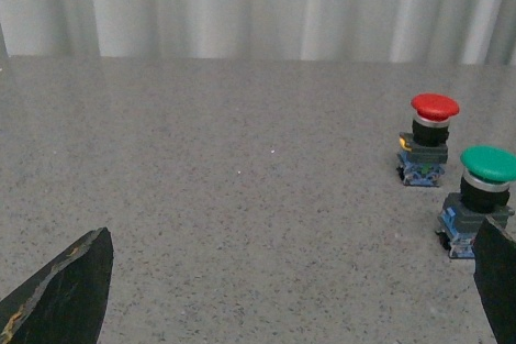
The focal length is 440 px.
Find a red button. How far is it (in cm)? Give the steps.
Pixel: (435, 107)
Opposite edges: (412, 103), (459, 111)
Apparent span = √((459 - 412)² + (111 - 103)²) = 48 px
Physical span ≈ 3.7 cm
Distance = focal length · physical span / apparent span = 440 · 3.7 / 48 = 33.9 cm
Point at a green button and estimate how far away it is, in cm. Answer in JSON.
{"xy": [491, 164], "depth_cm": 27.9}
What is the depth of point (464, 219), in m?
0.293
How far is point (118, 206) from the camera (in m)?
0.356
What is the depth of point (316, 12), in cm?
64.4
